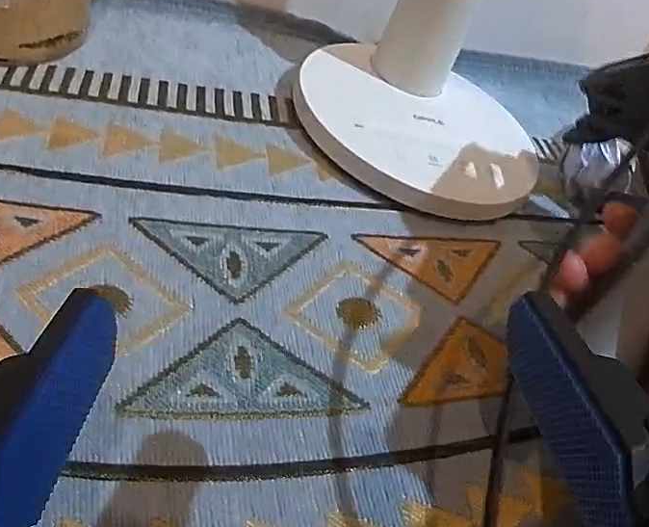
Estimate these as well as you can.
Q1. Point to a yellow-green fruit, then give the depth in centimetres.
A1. I don't see any yellow-green fruit in this image.

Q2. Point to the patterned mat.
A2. [140, 170]

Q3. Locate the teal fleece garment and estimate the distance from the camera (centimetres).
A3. I don't see the teal fleece garment anywhere in the frame.

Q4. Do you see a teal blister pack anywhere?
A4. No

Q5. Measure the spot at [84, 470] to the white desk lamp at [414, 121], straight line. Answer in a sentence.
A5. The estimated distance from the white desk lamp at [414, 121] to the spot at [84, 470] is 24.4 cm.

